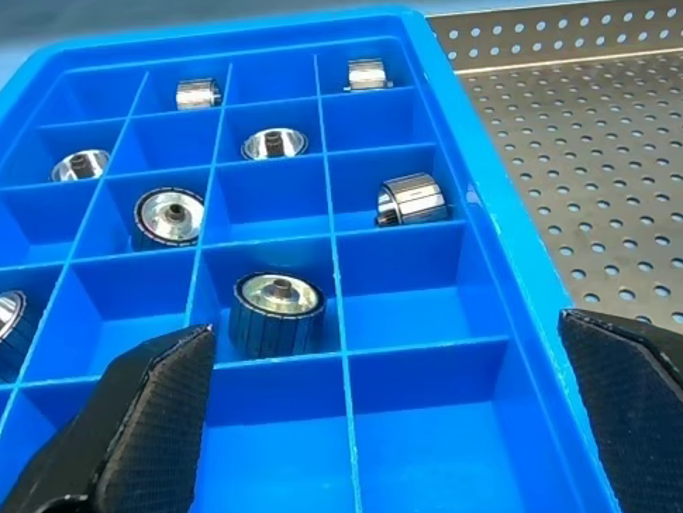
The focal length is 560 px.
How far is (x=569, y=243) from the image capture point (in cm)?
27.3

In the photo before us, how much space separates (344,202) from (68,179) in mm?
147

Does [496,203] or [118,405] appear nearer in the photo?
[118,405]

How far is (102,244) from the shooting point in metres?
0.248

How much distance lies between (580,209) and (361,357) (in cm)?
17.5

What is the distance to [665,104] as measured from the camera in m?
0.366

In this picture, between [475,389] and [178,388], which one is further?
[475,389]

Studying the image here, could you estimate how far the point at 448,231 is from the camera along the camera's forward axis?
0.225m

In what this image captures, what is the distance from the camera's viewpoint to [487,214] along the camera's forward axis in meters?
0.198

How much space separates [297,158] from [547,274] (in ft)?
0.448

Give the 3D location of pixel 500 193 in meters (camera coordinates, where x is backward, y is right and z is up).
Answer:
(-0.205, 0.058, 0.023)

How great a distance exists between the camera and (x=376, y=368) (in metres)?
0.181

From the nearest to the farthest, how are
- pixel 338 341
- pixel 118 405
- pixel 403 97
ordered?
pixel 118 405 → pixel 338 341 → pixel 403 97

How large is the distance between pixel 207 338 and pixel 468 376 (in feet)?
0.371

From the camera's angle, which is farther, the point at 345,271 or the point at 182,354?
the point at 345,271

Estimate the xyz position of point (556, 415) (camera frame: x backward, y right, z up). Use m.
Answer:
(-0.145, 0.056, -0.041)

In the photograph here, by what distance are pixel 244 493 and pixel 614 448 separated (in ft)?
0.420

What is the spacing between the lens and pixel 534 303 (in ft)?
0.537

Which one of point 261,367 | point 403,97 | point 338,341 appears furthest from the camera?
point 403,97

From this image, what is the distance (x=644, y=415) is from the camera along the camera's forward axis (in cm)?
7.8

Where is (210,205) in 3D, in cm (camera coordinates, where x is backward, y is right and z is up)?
(-24.9, -5.9, 2.3)

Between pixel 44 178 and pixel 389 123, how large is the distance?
194 mm

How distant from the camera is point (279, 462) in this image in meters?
0.187
